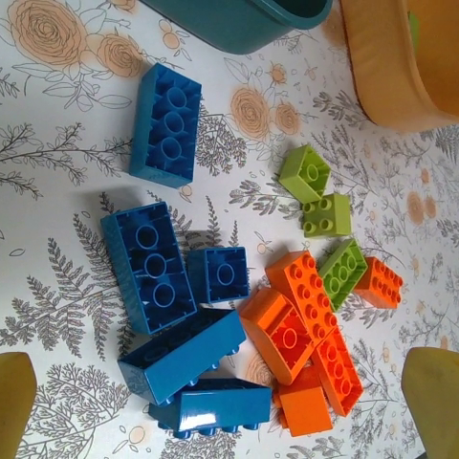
I'm trying to aim at the blue lego at (168, 96) — tell me the sideways and up/down shift.
A. left by 2.8 centimetres / down by 4.7 centimetres B. right by 2.8 centimetres / up by 4.7 centimetres C. right by 2.8 centimetres / down by 4.7 centimetres D. left by 2.8 centimetres / up by 4.7 centimetres
=> D
What advance is still needed to bring the fingertips level with the blue lego at (168, 96)?
A. 16.4 centimetres B. 166.0 centimetres C. 76.8 centimetres D. 35.5 centimetres
=> A
Relative to my fingertips, how far to the side is the blue brick at (171, 362)?
A. left by 2.2 centimetres B. right by 2.2 centimetres
=> A
what's the side-to-side gap from the fingers to the light green lego at (305, 172)
A. right by 6.9 centimetres B. left by 6.9 centimetres
=> A
